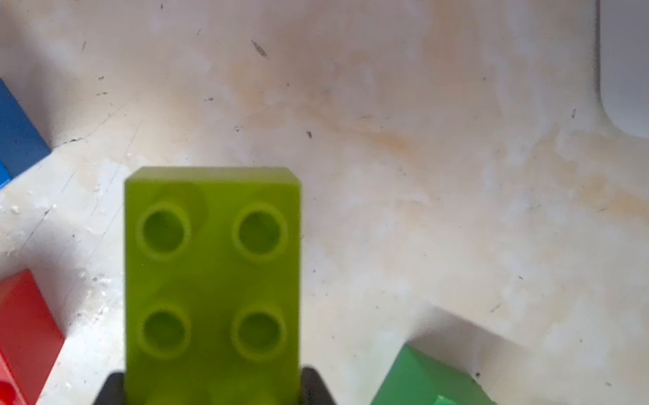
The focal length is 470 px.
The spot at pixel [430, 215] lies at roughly 20 centimetres from the camera.
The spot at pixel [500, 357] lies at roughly 22 centimetres from the camera.
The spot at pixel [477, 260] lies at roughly 21 centimetres from the camera.
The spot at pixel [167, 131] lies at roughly 16 centimetres from the camera.
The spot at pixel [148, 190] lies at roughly 7 centimetres from the camera.
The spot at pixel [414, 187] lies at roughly 19 centimetres from the camera.
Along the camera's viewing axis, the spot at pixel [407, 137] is 19 centimetres out.
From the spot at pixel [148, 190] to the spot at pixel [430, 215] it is 14 centimetres.
